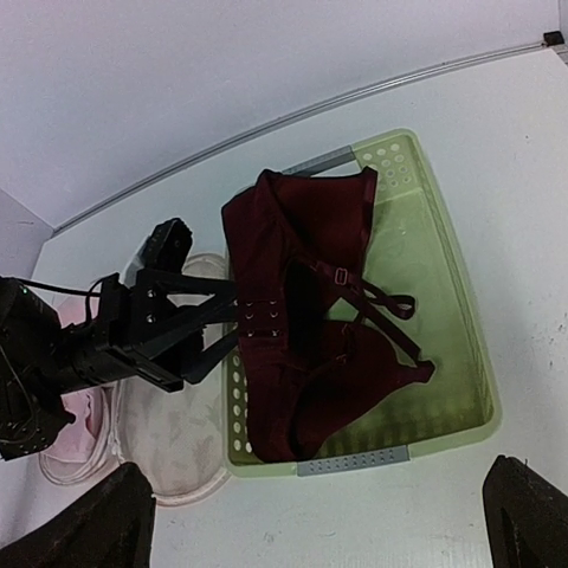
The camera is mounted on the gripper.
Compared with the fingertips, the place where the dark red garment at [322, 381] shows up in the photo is higher.
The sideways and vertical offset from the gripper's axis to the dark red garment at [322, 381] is 0.3 cm right and 12.9 cm down.
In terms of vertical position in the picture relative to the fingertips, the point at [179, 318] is further up.
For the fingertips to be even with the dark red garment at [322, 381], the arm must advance 19.9 cm.
